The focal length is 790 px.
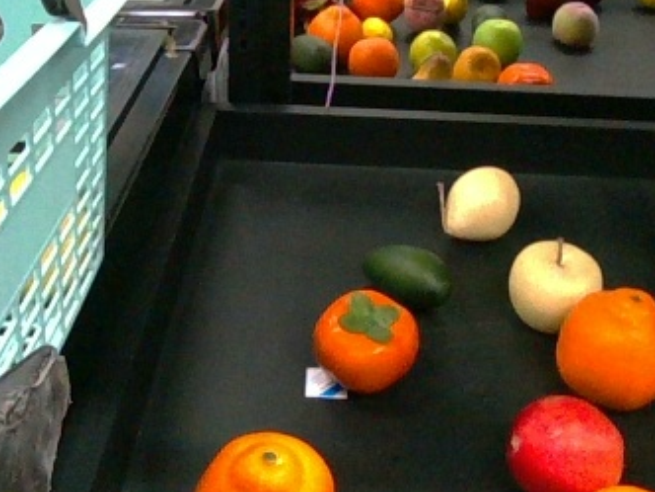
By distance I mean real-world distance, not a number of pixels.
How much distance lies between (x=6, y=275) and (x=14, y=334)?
0.116 feet

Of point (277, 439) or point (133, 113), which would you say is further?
point (133, 113)

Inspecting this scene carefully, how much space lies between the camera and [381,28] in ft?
4.337

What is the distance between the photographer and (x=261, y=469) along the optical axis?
47.6cm

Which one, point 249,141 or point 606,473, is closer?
point 606,473

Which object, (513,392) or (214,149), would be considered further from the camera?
(214,149)

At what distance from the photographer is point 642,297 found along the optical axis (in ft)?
2.076

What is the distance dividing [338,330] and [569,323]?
0.192 m

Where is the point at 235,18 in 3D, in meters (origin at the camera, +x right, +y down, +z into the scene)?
(-0.111, -0.275, 0.940)

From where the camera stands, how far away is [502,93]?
102.0cm

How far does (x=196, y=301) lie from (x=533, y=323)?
31.2cm

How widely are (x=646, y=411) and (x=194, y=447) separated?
1.192 feet

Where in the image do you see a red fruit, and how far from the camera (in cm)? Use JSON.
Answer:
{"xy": [565, 449], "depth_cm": 53.3}

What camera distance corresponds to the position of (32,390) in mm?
89

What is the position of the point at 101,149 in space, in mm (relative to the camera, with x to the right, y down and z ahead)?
(-132, -57, 455)

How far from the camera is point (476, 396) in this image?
0.654 meters

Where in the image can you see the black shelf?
(253, 267)

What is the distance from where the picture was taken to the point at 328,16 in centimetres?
127.8

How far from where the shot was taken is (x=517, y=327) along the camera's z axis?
2.388ft
